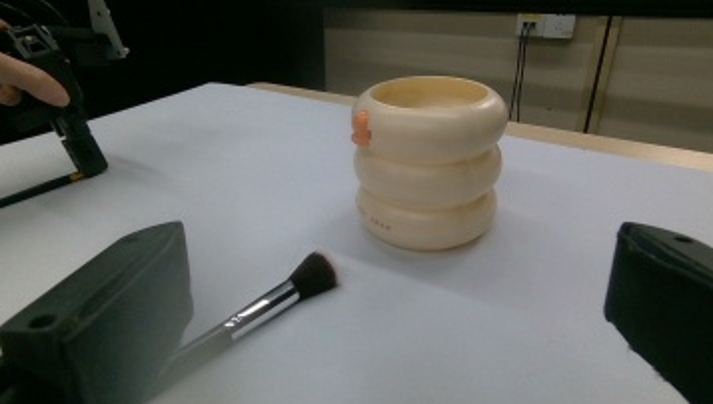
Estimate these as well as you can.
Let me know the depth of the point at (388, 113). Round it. approximately 10 in
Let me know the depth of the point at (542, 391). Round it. approximately 8 in
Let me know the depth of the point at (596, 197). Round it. approximately 14 in
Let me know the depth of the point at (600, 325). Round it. approximately 9 in
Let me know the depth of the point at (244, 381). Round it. approximately 8 in
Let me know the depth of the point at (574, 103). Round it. approximately 57 in
